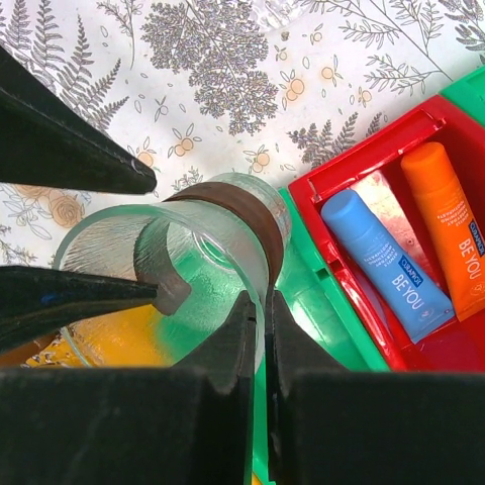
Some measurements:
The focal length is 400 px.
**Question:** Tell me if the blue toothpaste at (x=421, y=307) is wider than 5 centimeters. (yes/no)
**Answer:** No

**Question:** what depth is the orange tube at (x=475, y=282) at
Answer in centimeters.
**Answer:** That's 29.9 centimeters.

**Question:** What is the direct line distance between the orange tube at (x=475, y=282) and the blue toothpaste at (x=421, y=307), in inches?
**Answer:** ~1.7 inches

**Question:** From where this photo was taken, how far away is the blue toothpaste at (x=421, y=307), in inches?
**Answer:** 12.0 inches.

